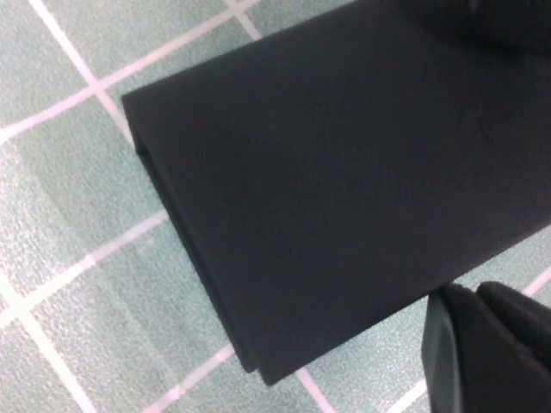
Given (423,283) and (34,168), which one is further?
(34,168)

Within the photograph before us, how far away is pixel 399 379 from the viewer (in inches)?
5.92

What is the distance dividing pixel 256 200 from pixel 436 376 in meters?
0.052

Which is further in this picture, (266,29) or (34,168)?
(266,29)

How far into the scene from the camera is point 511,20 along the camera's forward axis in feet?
0.404

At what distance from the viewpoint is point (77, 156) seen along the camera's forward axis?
149mm

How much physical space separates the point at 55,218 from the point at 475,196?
0.111 metres

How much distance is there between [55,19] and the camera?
0.519 feet

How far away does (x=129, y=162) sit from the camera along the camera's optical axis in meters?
0.151

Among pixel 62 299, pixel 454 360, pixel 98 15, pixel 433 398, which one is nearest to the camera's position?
pixel 454 360

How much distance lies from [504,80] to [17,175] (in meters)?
0.133

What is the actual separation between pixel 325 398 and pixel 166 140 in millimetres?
83

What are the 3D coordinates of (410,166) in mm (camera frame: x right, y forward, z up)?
(33, 126, 12)

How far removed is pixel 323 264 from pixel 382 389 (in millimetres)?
54

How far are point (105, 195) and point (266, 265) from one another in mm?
59

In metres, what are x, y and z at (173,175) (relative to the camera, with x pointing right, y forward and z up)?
(-0.022, 0.116, 0.009)

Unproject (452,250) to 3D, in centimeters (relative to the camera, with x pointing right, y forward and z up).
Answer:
(4.2, 12.3, -0.9)

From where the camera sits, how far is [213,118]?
0.121 metres

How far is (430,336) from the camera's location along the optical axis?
11.2 centimetres

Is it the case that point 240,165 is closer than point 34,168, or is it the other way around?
point 240,165

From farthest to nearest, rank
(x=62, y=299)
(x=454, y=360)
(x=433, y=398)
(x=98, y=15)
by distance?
(x=98, y=15) > (x=62, y=299) > (x=433, y=398) > (x=454, y=360)

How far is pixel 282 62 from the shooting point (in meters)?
0.127

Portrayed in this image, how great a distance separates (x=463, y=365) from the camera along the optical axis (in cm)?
8.0
